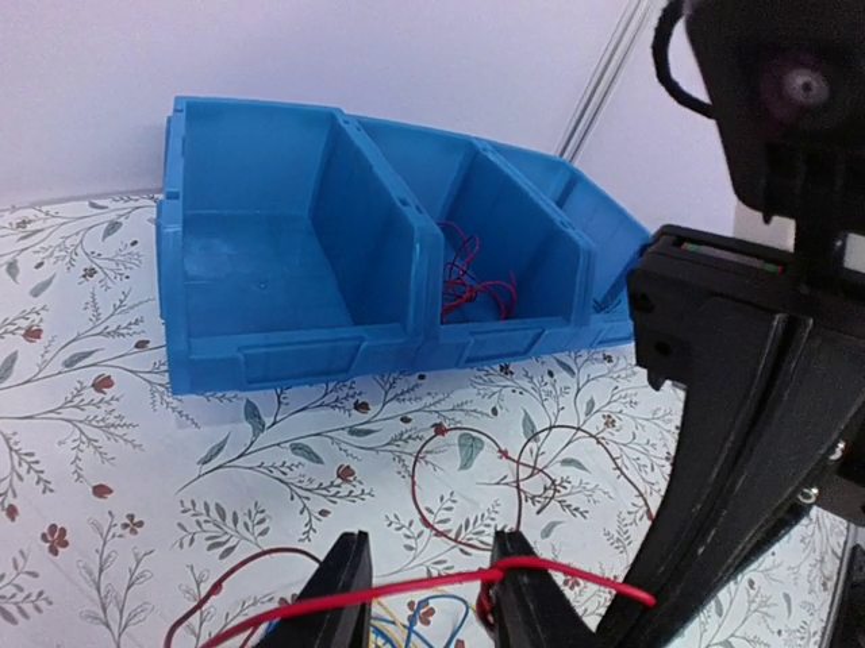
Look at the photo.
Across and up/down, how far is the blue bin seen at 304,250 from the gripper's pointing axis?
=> left by 11.1 centimetres / down by 2.9 centimetres
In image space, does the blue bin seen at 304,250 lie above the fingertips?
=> yes
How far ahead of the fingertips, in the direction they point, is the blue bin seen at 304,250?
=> approx. 32.0 centimetres
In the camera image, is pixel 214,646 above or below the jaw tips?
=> below
